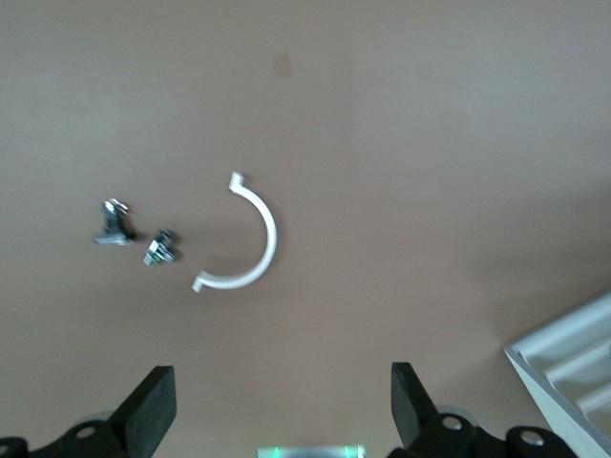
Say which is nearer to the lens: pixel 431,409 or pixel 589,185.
Pixel 431,409.
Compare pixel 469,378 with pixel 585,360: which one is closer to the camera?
Pixel 585,360.
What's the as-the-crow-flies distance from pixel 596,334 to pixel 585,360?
7.3 centimeters.
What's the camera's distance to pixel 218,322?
60.1 centimeters.
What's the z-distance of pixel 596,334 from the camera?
55.3 centimeters.
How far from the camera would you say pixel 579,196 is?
54.4 centimeters.
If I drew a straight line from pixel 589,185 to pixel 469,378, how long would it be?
35.2 centimeters.
